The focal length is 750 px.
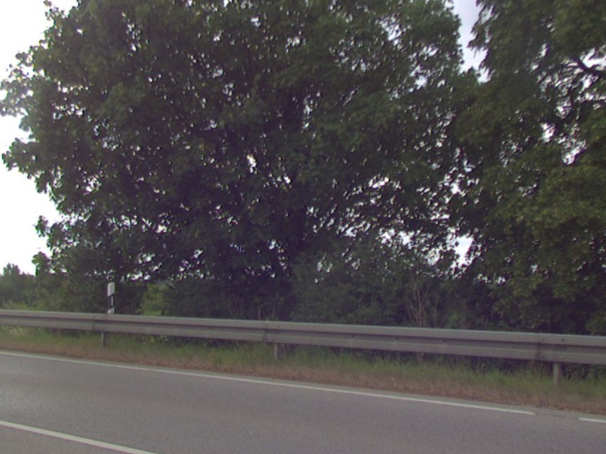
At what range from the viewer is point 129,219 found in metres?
16.1

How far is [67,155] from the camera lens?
15163mm

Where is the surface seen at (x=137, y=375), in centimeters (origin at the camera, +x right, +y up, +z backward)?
(-239, -208, -1056)

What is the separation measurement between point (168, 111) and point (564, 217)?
7.35m

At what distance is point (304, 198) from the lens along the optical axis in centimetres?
1490

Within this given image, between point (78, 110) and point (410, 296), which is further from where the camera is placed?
point (78, 110)

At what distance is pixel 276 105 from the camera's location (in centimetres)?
1504

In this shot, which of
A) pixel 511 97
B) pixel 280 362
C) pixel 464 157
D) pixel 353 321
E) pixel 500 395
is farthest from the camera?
pixel 464 157

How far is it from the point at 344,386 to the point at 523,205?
4955mm

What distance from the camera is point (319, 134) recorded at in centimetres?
1381

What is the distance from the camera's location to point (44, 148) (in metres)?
15.0

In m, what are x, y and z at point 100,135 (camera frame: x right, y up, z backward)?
(-4.34, 1.90, -15.83)

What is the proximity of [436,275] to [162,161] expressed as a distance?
19.9ft

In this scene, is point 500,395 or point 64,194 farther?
point 64,194

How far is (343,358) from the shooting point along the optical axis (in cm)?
1217

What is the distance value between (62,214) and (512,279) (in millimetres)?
11549

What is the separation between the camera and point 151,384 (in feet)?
32.1

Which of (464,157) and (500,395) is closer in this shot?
(500,395)

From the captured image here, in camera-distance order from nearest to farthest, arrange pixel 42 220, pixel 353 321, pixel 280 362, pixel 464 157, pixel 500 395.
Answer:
pixel 500 395
pixel 280 362
pixel 353 321
pixel 464 157
pixel 42 220

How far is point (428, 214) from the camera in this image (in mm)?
16632

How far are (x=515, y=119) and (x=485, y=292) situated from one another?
10.8 ft

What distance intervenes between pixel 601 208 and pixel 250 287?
23.8 feet

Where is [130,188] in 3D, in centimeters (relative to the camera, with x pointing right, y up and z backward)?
(-355, 77, -1519)
